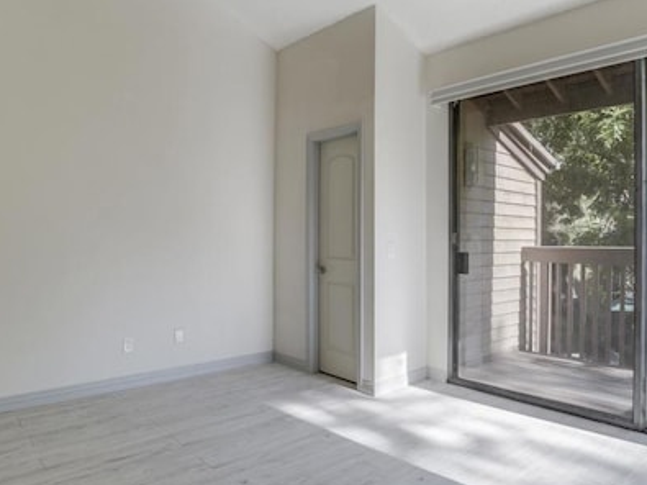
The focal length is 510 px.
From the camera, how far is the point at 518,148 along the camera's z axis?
374 cm

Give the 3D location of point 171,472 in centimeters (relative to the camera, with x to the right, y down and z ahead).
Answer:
(-79, 122, 282)

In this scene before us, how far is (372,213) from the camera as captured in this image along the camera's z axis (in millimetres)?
3978

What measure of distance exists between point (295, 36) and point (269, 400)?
3.21 m

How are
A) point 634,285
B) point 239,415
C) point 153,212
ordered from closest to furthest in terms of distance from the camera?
point 634,285 < point 239,415 < point 153,212

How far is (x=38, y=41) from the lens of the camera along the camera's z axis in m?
3.98

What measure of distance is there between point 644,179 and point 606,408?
60.4 inches

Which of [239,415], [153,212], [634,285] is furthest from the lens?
[153,212]

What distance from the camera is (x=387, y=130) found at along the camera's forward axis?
4019mm

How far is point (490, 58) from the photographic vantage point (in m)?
3.76

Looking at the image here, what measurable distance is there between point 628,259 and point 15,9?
4.54 meters

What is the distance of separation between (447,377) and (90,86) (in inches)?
145

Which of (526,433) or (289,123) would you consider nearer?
(526,433)

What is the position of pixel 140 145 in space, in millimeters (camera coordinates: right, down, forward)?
(-1476, -801, 4400)

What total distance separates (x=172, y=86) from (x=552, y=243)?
338 cm

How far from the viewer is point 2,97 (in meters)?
3.86

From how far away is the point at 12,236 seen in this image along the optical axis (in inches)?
153

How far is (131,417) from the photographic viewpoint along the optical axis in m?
3.69

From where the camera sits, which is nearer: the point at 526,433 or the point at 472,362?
the point at 526,433

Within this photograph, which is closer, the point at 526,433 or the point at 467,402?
the point at 526,433

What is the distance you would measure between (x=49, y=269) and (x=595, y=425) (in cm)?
400

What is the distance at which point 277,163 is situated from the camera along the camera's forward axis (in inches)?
201

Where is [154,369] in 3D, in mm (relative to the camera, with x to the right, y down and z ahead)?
(-1385, 1064, 4482)
